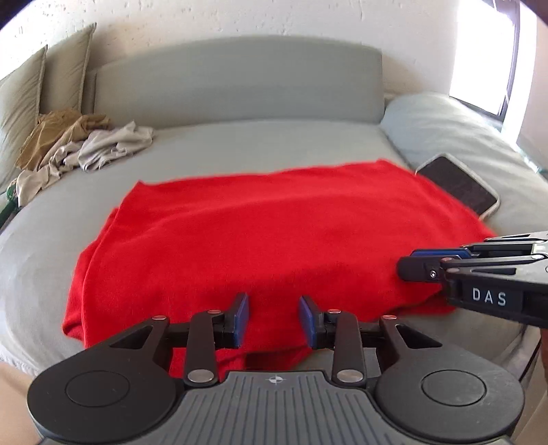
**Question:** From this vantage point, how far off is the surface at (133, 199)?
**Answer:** About 24.7 centimeters from the camera.

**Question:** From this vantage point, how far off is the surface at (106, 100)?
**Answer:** About 55.0 centimeters from the camera.

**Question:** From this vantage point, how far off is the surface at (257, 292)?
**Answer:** About 16.3 centimeters from the camera.

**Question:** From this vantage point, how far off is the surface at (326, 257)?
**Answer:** About 18.9 centimeters from the camera.

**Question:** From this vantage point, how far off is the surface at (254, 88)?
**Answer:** About 56.3 centimeters from the camera.

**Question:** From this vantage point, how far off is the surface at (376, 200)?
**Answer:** About 25.5 centimeters from the camera.

